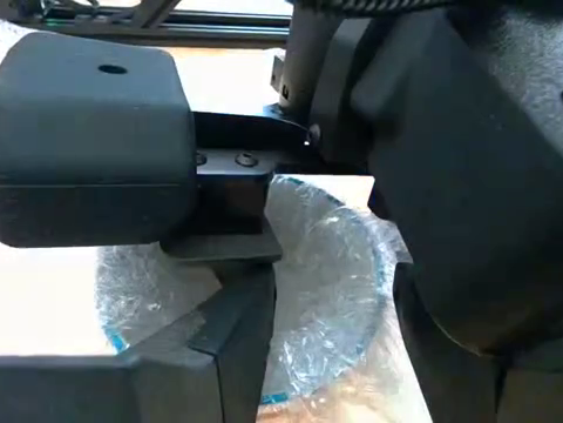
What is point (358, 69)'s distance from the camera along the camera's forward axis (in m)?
0.087

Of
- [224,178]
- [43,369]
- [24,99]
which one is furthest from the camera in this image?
[224,178]

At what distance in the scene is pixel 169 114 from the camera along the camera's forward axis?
8.0cm

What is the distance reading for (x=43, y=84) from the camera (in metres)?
0.074

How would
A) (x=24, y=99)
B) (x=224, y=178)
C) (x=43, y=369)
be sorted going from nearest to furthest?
(x=43, y=369), (x=24, y=99), (x=224, y=178)

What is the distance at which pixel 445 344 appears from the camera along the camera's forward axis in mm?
75

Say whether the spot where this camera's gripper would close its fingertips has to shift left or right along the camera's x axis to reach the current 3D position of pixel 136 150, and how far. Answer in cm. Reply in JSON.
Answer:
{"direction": "left", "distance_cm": 4.5}

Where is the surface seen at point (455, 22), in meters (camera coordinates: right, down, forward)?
(0.029, -0.032, 0.062)

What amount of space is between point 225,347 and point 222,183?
45 millimetres

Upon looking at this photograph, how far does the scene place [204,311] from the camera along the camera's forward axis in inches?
2.90

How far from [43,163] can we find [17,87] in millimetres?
15

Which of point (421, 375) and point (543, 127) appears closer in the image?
point (543, 127)

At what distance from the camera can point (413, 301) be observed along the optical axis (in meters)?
0.089

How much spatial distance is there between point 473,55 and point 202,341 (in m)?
0.063

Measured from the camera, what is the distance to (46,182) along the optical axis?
0.071 m

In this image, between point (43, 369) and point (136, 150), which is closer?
point (43, 369)

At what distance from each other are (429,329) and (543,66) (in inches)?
2.17

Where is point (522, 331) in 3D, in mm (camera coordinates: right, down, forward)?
(38, 19, 58)

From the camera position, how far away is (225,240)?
0.105m

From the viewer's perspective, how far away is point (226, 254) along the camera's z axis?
0.336 ft

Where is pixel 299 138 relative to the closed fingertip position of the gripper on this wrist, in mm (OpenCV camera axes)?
(-11, -41, 0)

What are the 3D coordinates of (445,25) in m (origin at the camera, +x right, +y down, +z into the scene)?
(0.028, -0.032, 0.063)

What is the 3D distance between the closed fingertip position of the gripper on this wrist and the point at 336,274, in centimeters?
1.9

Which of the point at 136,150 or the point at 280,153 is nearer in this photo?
the point at 136,150

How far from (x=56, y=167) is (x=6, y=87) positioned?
0.017 meters

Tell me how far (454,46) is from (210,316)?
0.209 ft
